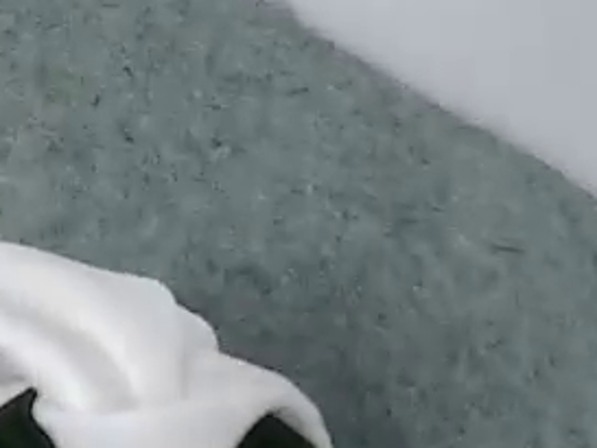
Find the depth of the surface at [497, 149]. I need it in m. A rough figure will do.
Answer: 0.36 m, roughly.
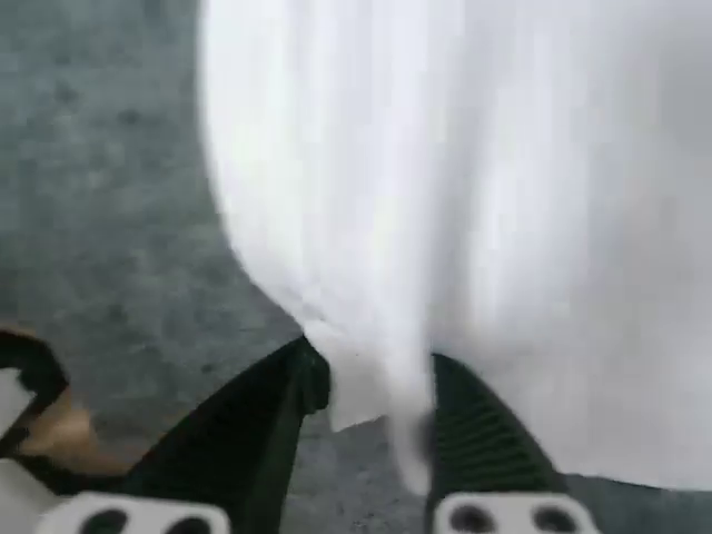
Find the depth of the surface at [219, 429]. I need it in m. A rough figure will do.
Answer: 0.10 m, roughly.
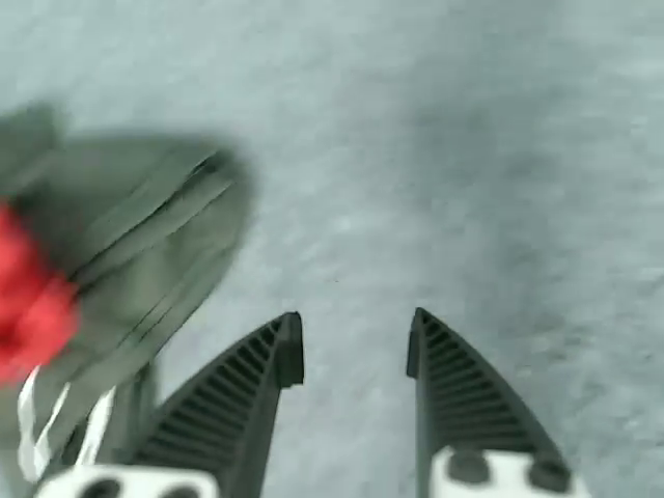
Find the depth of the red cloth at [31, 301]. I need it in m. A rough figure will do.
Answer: 0.21 m, roughly.
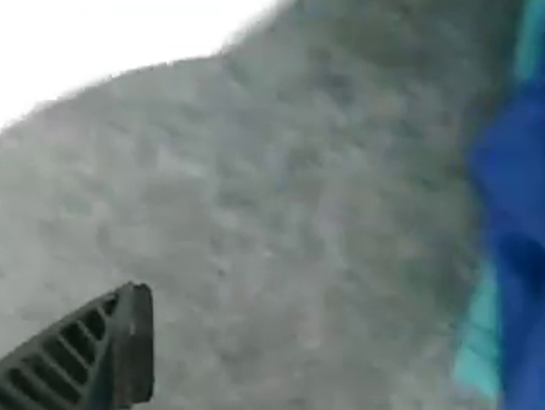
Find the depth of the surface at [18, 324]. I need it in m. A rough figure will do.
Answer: 0.20 m, roughly.
